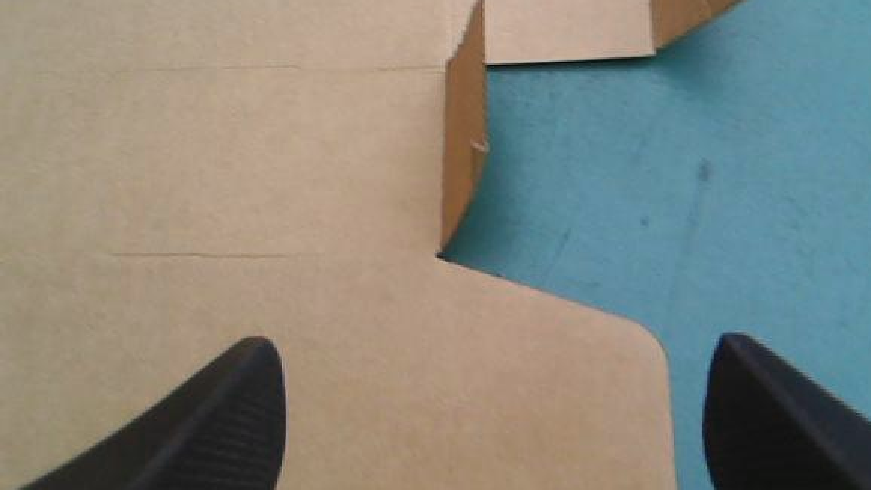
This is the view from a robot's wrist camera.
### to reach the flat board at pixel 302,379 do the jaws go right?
no

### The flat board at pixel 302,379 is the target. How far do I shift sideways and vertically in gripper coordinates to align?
Left: 8.2 cm, then down: 12.3 cm.

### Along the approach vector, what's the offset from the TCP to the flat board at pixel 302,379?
Approximately 18.0 cm.

